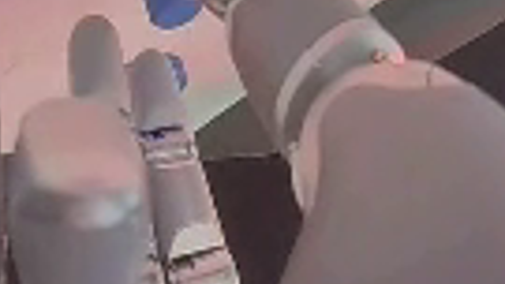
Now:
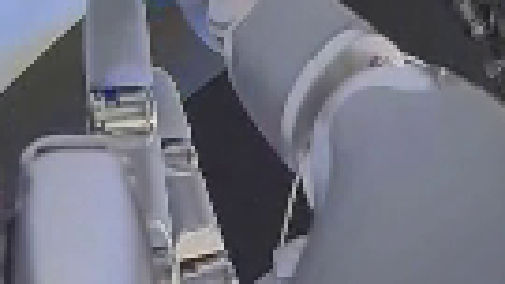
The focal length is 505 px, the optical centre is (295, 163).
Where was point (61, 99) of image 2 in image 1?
hidden
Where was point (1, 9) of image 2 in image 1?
out of view
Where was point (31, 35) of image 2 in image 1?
out of view
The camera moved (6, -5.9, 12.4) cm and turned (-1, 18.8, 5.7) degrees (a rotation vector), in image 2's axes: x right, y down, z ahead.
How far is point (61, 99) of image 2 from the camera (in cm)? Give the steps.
In image 1: hidden, so can't triangulate
Depth by eye ≈ 32.3 cm
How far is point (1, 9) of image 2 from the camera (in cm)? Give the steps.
In image 1: out of view, so can't triangulate
Depth by eye ≈ 17.0 cm
